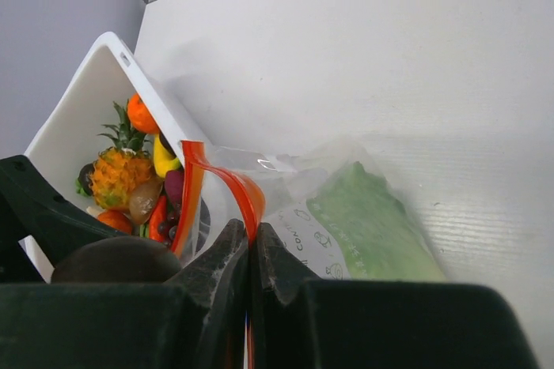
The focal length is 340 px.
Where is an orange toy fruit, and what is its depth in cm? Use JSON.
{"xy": [140, 116], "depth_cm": 51.7}
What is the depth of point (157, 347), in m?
0.034
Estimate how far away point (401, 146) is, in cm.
37.0
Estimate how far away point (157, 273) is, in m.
0.150
